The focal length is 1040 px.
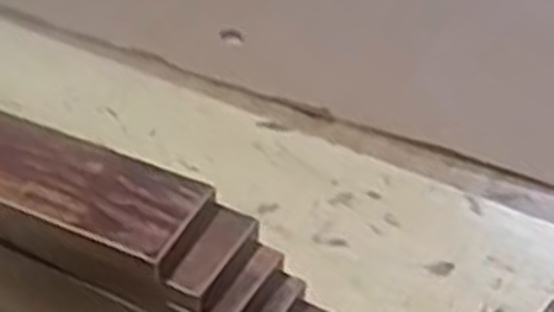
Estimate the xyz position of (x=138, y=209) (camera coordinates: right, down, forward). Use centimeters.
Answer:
(-6.9, 2.7, 51.4)

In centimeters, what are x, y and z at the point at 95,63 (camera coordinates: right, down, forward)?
(-15.1, -7.7, 85.5)

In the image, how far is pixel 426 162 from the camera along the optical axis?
80.1cm

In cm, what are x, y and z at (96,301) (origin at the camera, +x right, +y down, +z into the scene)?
(-9.6, 7.7, 54.5)

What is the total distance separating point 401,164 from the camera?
795 mm

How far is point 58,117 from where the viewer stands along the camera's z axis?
0.815m

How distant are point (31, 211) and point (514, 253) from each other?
0.353m

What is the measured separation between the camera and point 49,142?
54.7 cm

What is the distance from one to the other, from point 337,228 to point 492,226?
10.8 cm

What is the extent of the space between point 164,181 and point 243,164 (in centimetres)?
24.7

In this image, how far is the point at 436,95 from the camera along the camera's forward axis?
89.0cm

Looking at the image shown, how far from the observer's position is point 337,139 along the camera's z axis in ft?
2.618

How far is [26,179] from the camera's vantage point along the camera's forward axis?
0.529 meters

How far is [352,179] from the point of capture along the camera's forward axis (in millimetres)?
764

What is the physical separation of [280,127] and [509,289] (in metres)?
0.216

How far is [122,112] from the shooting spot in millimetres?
810
